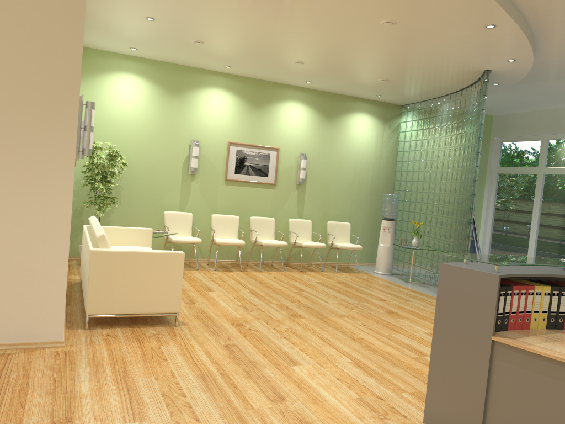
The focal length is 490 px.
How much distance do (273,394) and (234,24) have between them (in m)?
4.29

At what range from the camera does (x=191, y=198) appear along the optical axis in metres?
8.50

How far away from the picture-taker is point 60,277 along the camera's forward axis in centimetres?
398

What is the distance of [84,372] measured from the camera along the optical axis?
3.55 meters

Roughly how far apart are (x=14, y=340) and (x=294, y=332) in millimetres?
2534

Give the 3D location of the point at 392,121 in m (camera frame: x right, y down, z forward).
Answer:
(2.26, -1.86, 10.04)

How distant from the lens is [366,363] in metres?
4.29

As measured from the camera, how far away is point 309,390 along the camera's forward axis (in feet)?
11.8

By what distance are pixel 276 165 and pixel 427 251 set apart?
126 inches

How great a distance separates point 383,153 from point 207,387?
7.44 meters

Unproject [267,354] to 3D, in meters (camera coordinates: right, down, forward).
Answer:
(-0.13, 1.25, 4.30)

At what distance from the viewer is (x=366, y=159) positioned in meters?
9.86

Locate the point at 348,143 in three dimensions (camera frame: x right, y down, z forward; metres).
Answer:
(1.31, -1.36, 9.67)

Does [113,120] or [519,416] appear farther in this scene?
[113,120]

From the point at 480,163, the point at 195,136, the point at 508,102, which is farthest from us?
the point at 480,163

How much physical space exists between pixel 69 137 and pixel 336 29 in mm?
3324

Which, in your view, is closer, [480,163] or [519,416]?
[519,416]

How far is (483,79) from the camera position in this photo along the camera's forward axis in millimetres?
7028

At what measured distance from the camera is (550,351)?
2.68m

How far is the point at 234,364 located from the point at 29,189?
2.13 meters

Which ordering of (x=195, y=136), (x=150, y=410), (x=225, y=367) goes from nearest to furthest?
(x=150, y=410) → (x=225, y=367) → (x=195, y=136)

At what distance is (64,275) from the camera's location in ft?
13.1

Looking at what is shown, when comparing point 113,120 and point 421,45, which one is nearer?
point 421,45
